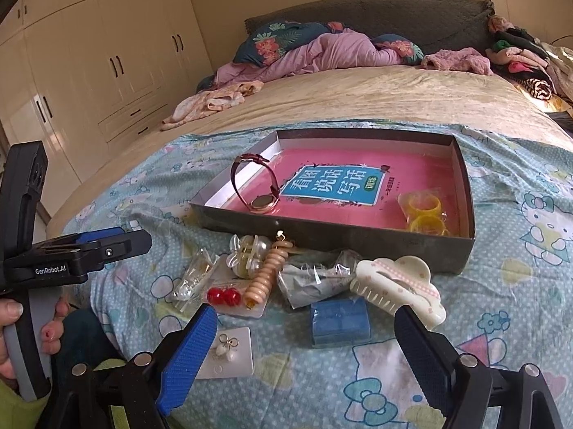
### With the small earring card as the goal, is the required motion of the small blue box located at column 340, row 322 to the left or to the right in the image?
left

### Can you tell me if the small blue box located at column 340, row 322 is too wide for a gripper that opens to 7 cm? Yes or no?
no

